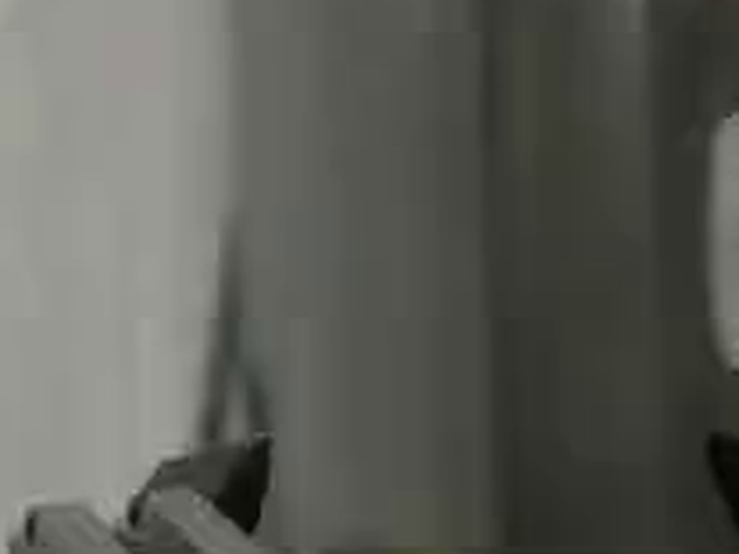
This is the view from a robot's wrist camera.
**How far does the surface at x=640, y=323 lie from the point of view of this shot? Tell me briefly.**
Looking through the camera, the surface at x=640, y=323 is about 0.367m away.

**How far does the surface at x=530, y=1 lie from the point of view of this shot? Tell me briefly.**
Looking through the camera, the surface at x=530, y=1 is about 0.368m away.

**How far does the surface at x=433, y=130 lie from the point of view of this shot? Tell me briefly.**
Looking through the camera, the surface at x=433, y=130 is about 0.429m away.

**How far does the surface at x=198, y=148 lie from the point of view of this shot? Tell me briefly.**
Looking through the camera, the surface at x=198, y=148 is about 1.015m away.

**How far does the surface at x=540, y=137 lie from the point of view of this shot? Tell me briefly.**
Looking through the camera, the surface at x=540, y=137 is about 0.369m away.

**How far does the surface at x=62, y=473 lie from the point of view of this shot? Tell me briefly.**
Looking through the camera, the surface at x=62, y=473 is about 1.001m away.

